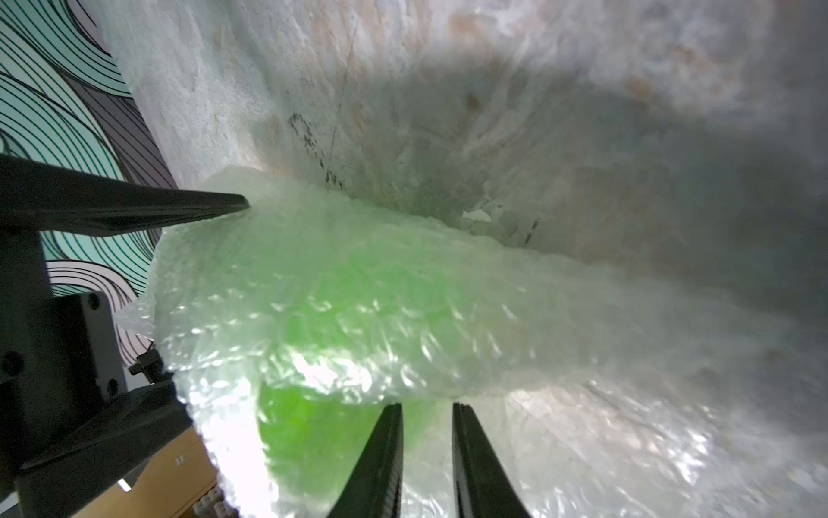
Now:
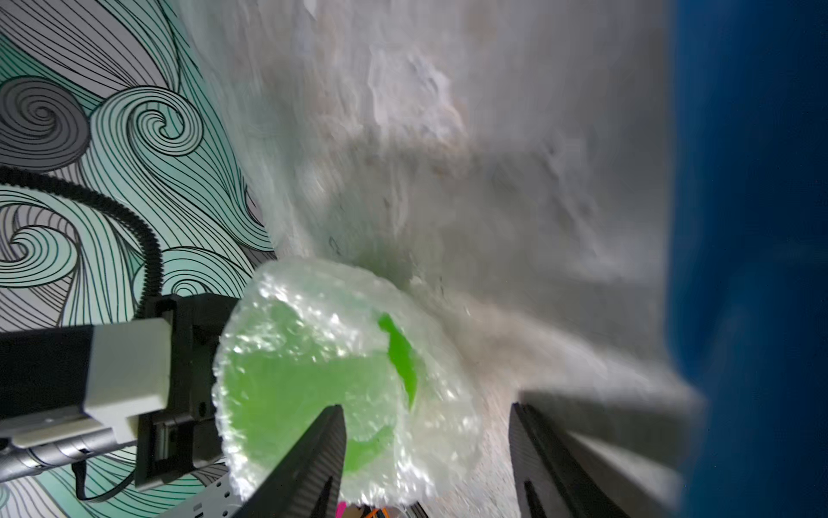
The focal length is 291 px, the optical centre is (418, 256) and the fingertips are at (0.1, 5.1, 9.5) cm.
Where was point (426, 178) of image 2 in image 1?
[595, 93]
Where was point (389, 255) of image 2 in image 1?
[434, 173]
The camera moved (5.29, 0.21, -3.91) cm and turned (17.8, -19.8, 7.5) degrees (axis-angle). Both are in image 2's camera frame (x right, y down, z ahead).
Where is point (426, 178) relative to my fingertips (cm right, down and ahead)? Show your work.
Match in image 1: (595, 93)
Lens distortion: small
Corrected for the turn = (595, 93) rotated by (-17.8, 19.8, -7.5) degrees = (707, 137)
Shift in x = 707 − 426 = 281 px
Pixels from centre = 707 − 418 = 289 px
Depth = (focal length × move right − pixels from centre × move ahead) ÷ shift = (291 × 5.29 − 289 × (-3.91)) ÷ 281 = (1539.39 − (-1129.99)) ÷ 281 = 2669.38 ÷ 281 = 9.5 cm
Right of the camera ≈ 0.3 cm
Down from the camera ≈ -2.4 cm
Offset = (right, down, depth) − fingertips = (0.3, -2.4, 9.5) − (0.1, 5.1, 9.5) = (0.2, -7.5, 0.0) cm
Is that point where the fingertips would close? no
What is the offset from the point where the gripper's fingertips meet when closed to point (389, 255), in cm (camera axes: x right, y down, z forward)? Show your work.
Match in image 1: (434, 173)
Lens distortion: small
Corrected for the turn = (434, 173) rotated by (-17.8, 19.8, -7.5) degrees = (533, 255)
Shift in x = 533 − 389 = 144 px
Pixels from centre = 533 − 418 = 115 px
Depth = (focal length × move right − pixels from centre × move ahead) ÷ shift = (291 × 5.29 − 115 × (-3.91)) ÷ 144 = (1539.39 − (-449.65)) ÷ 144 = 1989.04 ÷ 144 = 13.8 cm
Right of the camera = (x − centre x) × depth ÷ focal length = (389 − 418) × 13.8 ÷ 291 = -1.4 cm
Down from the camera = (y − centre y) × depth ÷ focal length = (255 − 256) × 13.8 ÷ 291 = 0.0 cm
Offset = (right, down, depth) − fingertips = (-1.4, 0.0, 13.8) − (0.1, 5.1, 9.5) = (-1.5, -5.1, 4.3) cm
Is that point where the fingertips would close? no
